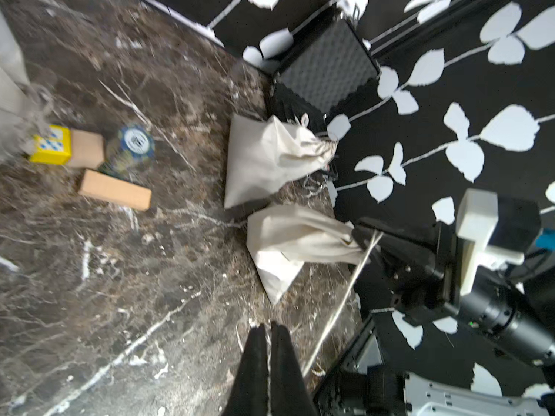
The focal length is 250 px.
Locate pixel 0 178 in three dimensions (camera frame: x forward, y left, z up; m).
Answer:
(0.223, 0.263, 0.026)

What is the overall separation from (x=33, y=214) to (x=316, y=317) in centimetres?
53.5

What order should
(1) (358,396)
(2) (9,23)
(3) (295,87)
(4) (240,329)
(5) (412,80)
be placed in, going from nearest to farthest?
(2) (9,23), (4) (240,329), (1) (358,396), (3) (295,87), (5) (412,80)

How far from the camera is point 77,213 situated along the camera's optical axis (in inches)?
10.52

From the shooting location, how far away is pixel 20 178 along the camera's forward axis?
235 millimetres

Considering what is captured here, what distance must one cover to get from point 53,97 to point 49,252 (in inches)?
6.55

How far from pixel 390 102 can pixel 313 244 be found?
2.119 feet

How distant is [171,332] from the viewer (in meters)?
0.322

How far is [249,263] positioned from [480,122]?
690mm

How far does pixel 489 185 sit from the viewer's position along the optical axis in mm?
665

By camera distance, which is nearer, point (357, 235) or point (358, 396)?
point (357, 235)

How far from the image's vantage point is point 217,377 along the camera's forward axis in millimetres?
360

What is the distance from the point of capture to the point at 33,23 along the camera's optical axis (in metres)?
0.269

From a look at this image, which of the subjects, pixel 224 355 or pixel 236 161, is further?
pixel 236 161

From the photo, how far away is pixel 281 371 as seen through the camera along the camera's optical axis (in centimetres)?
7.1

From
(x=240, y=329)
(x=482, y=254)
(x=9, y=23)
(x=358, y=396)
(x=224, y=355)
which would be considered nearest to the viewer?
(x=482, y=254)

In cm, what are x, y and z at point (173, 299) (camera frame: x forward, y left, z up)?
(33.2, 14.0, -11.4)

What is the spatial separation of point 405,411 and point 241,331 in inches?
13.40

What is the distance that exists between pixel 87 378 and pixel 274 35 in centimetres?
68.4

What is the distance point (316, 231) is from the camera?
1.125 feet

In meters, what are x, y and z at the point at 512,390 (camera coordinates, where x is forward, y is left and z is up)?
(0.673, -0.591, -0.429)

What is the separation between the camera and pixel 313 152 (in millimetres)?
553

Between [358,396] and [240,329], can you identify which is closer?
[240,329]
